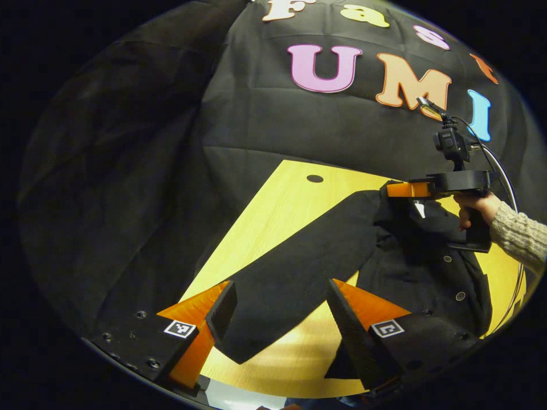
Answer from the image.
what depth is the point at [235, 274] at
In cm, please. Just the number.
Answer:
24.5
Would you say the yellow wooden table at [273, 216] sits under 50 cm away from the camera? Yes or no?
Answer:
yes
